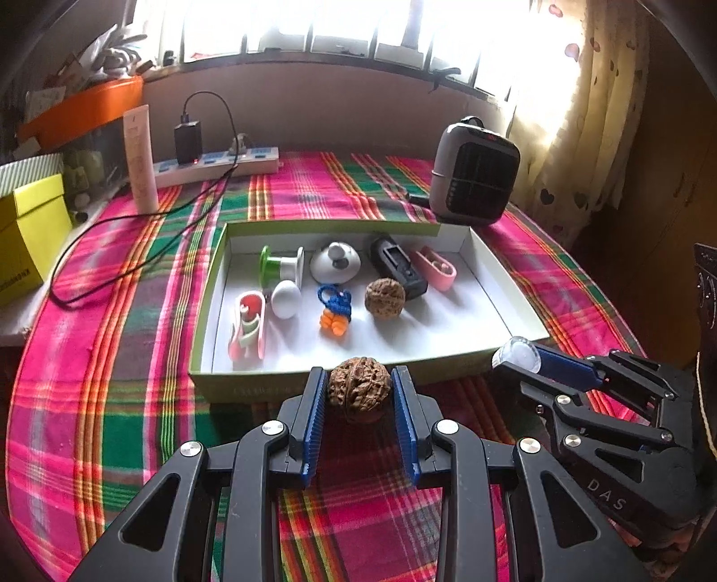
If the heater were slid sideways to the nearer side edge of the photo, which edge would it reach, left or right?
A) left
B) right
B) right
If you rotated this photo by 180 degrees, would the power strip be the lower of the two, compared with the green-and-white spool?
A) no
B) yes
B) yes
Could the gripper sweep through the whole left half of the photo and hit the power strip?
A) no
B) yes
B) yes
Which way in the image would the power strip need to slide to cover the heater, left or right?
A) right
B) left
A) right
Which statement about distance from the camera is true: the walnut is nearer or the heater is nearer?
A) the heater is nearer
B) the walnut is nearer
B) the walnut is nearer
Rebuilding this photo as paper cutout layers, should the power strip be placed behind the walnut?
A) no
B) yes
B) yes
